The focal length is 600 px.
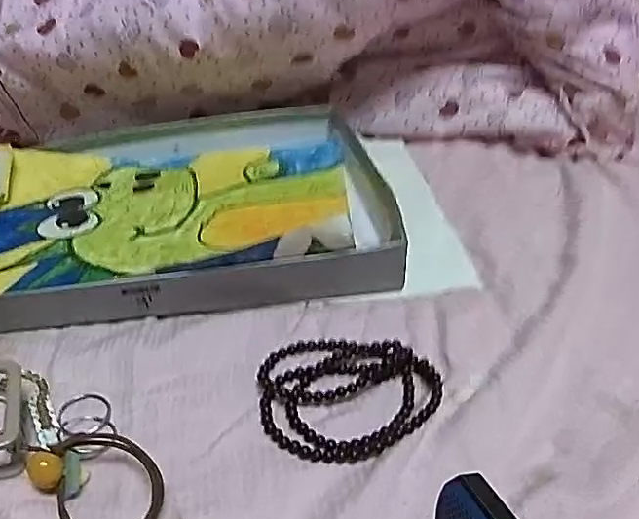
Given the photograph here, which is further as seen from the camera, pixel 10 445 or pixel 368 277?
pixel 368 277

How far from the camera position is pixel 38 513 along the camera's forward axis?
0.772 ft

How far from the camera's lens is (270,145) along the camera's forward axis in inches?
22.04

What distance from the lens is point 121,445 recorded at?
26.5 cm

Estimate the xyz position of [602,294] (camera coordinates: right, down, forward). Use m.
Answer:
(0.178, 0.018, 0.343)

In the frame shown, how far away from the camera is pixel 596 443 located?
257mm

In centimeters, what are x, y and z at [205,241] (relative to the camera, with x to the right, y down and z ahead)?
(-8.3, -1.3, 43.4)

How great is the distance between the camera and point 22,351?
33.3 cm

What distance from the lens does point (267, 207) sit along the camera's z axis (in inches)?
18.62

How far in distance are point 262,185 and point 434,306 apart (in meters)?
0.204

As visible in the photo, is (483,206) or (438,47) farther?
(438,47)

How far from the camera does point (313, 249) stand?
350 millimetres

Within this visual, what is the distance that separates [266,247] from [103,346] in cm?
11.4

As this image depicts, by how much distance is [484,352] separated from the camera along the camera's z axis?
1.059 feet

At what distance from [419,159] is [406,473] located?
1.157 feet

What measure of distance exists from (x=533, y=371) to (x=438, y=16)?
0.403 metres
